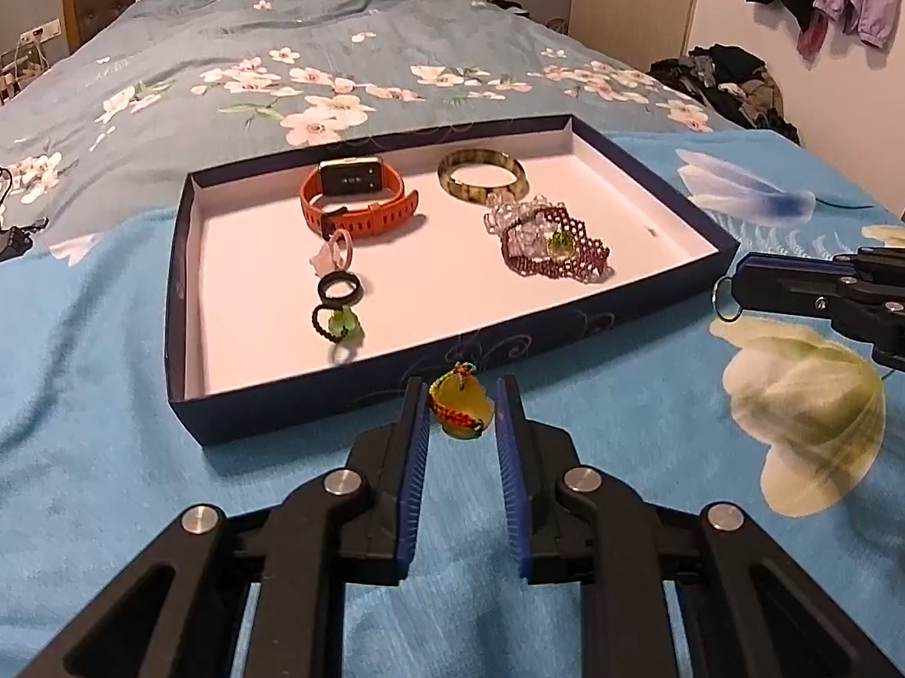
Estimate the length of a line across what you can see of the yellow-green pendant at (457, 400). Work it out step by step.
Actual size: about 2.0 cm
Edges: (444, 374), (477, 438)
Apparent size = sqrt((477 - 444)^2 + (438 - 374)^2) = 72 px
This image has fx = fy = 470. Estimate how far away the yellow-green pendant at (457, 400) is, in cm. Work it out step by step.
Distance = focal length * actual size / apparent size = 470 * 2.0 / 72 = 13.1 cm
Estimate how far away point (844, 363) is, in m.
0.21
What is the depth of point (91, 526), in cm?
12.4
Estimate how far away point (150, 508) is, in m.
0.14
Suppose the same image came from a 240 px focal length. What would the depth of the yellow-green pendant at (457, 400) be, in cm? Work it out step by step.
Distance = focal length * actual size / apparent size = 240 * 2.0 / 72 = 6.7 cm
